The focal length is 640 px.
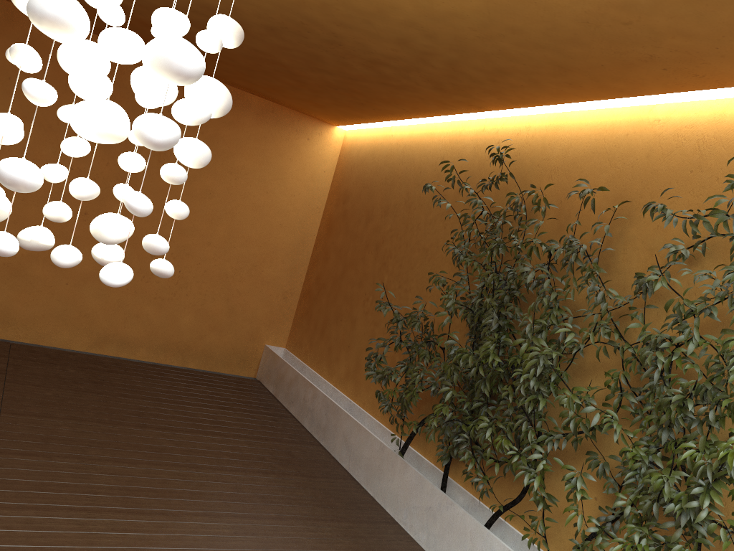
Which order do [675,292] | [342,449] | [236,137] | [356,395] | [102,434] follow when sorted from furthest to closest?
[236,137], [356,395], [342,449], [102,434], [675,292]

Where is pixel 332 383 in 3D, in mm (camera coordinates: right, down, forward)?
(-338, 1049, 6183)

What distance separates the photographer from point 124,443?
4.41 m

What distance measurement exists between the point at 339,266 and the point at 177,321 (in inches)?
71.7

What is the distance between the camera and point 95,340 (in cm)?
641

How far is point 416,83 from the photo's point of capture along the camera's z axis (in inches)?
180

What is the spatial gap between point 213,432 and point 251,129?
3.26 m

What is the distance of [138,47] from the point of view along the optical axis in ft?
5.54

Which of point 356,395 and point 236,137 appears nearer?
point 356,395

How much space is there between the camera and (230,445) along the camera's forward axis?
4917 mm

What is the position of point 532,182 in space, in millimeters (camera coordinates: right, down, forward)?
(1134, -634, 4345)

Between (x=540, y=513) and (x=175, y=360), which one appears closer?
(x=540, y=513)

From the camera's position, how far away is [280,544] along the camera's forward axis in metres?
3.63

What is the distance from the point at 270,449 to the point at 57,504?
75.8 inches

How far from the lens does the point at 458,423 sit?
3.90m

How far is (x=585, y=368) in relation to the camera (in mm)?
3617

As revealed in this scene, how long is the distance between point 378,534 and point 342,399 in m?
1.90

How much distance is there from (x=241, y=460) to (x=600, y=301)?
2831mm

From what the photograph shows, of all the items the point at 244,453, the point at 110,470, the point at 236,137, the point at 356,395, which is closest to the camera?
the point at 110,470

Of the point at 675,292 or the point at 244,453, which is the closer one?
the point at 675,292

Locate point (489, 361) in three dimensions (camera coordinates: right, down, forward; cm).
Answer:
(69, 48, 356)

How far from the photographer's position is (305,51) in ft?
14.9

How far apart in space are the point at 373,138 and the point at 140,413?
3.50m
